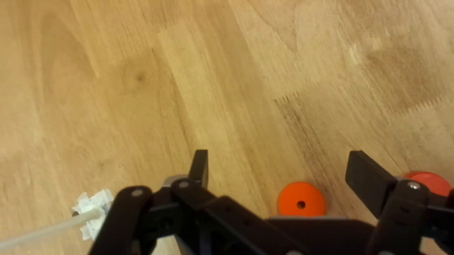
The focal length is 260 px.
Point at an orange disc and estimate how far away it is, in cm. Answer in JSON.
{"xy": [300, 199], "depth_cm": 21.3}
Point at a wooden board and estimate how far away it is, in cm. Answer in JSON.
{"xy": [281, 83], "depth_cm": 23.3}
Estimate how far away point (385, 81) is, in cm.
21.8
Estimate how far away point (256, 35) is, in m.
0.241
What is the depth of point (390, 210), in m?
0.091
